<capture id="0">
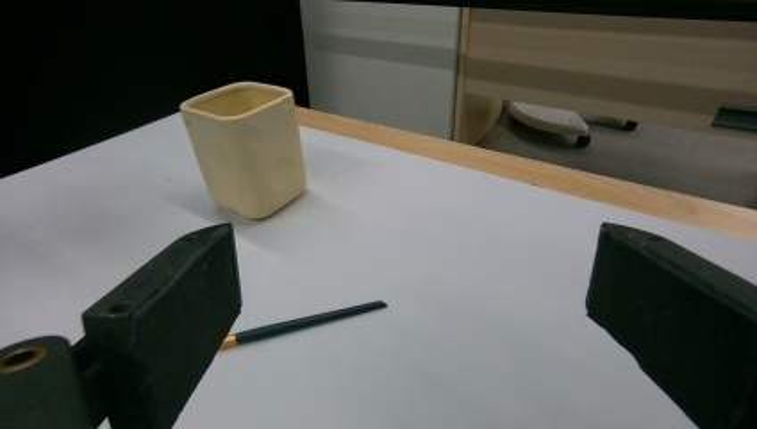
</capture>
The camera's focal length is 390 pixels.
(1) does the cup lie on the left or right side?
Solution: left
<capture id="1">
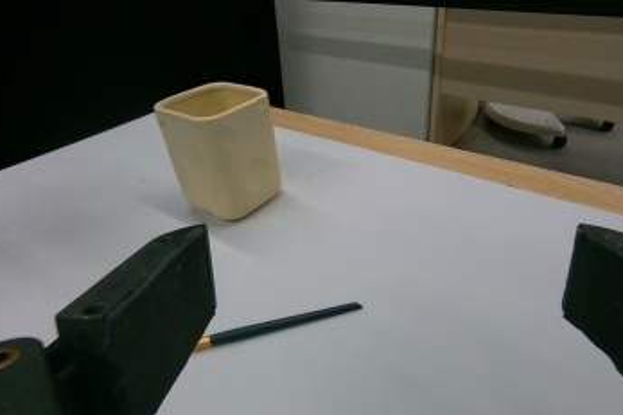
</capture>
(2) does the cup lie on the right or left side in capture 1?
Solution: left
